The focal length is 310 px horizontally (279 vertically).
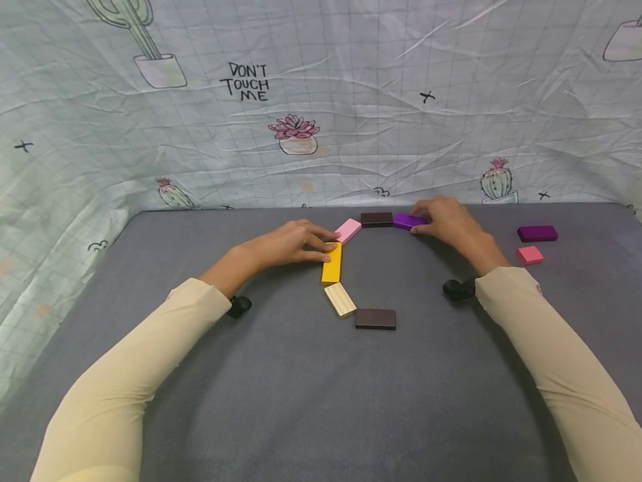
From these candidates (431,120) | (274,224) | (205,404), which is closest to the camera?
(205,404)

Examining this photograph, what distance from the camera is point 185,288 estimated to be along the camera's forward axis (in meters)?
0.41

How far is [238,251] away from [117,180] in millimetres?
337

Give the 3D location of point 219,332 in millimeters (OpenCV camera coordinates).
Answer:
(-155, 156, 502)

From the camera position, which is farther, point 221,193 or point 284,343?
point 221,193

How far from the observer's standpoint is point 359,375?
1.401ft

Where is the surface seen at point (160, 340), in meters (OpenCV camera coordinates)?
(-0.172, 0.119, 0.358)

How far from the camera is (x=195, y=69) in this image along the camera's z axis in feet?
1.52

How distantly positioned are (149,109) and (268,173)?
20.9cm

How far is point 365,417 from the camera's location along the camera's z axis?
393 mm

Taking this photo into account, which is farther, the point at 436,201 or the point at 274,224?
the point at 274,224

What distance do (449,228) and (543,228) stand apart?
8.56 inches

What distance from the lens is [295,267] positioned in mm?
551

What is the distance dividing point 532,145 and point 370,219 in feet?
1.03

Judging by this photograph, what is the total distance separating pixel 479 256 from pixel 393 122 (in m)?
0.27

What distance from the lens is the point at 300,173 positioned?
61.2cm

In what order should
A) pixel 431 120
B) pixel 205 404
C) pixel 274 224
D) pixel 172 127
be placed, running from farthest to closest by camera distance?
1. pixel 274 224
2. pixel 172 127
3. pixel 431 120
4. pixel 205 404

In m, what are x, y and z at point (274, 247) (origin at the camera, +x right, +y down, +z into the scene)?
(-0.069, 0.011, 0.480)

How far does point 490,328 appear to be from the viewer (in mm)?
449

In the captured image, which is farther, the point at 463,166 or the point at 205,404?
the point at 463,166

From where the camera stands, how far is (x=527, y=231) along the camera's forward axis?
0.53 metres

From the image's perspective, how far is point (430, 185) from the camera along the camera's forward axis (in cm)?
59.2

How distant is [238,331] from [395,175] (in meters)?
0.41
